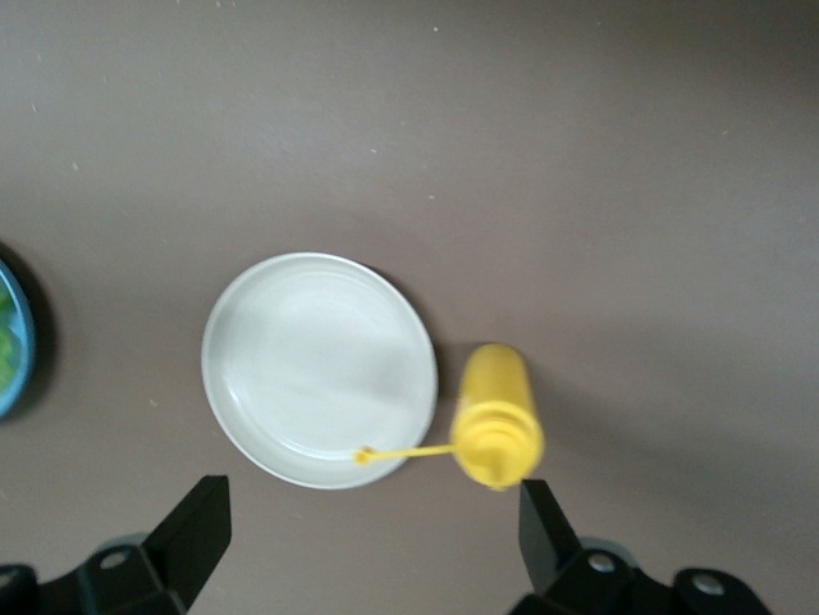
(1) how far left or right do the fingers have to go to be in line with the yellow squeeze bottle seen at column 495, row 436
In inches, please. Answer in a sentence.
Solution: The arm's lateral step to align the jaws with the yellow squeeze bottle seen at column 495, row 436 is 2 inches to the right.
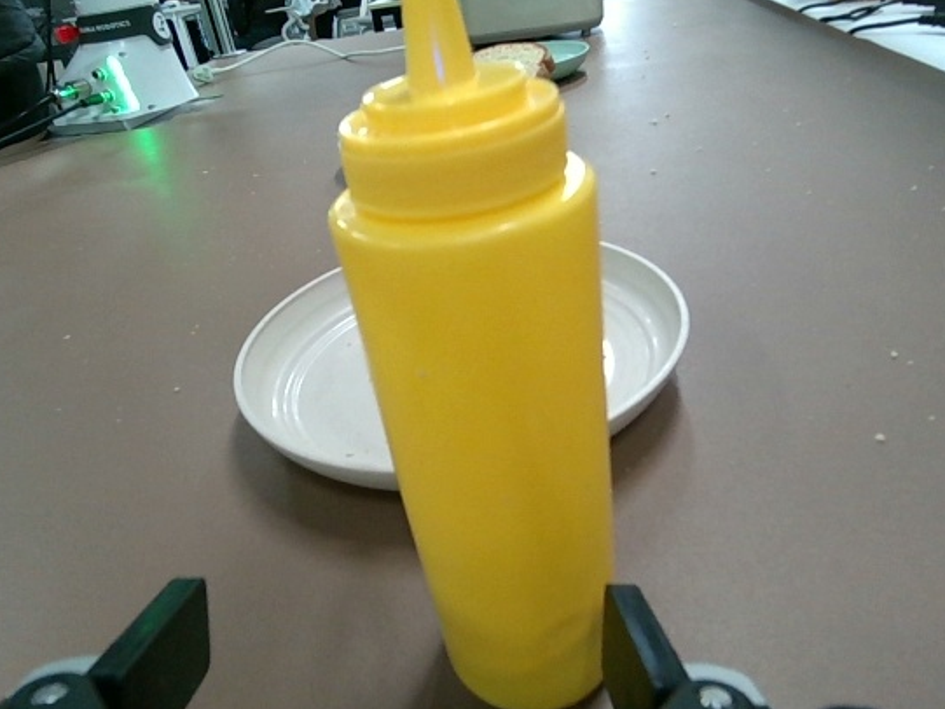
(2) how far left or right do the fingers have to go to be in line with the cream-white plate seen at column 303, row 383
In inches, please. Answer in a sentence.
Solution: The arm's lateral step to align the jaws with the cream-white plate seen at column 303, row 383 is 2 inches to the left.
